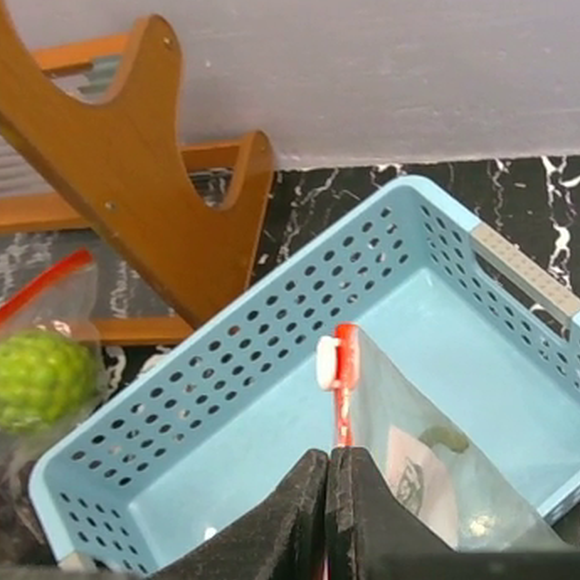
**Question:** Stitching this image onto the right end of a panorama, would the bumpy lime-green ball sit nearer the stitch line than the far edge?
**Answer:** yes

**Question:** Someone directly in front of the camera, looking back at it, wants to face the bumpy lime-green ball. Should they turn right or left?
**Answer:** right

